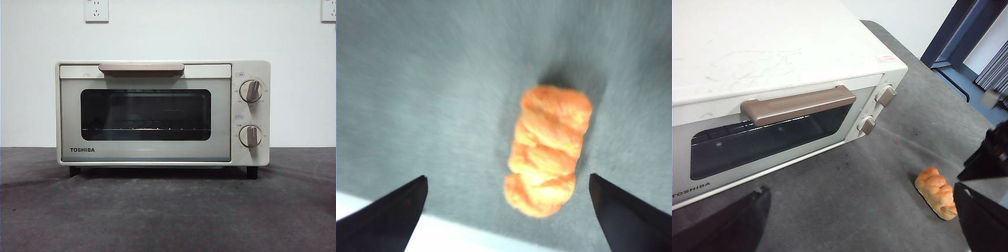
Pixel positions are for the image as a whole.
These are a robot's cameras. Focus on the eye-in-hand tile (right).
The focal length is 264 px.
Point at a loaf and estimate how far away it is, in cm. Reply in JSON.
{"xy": [937, 192], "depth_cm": 50.9}
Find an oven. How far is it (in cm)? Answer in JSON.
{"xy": [778, 64], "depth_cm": 29.0}
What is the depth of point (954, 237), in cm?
50.4
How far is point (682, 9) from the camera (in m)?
0.287
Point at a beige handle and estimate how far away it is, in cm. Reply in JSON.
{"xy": [797, 104], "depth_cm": 27.8}
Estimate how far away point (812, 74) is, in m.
0.307
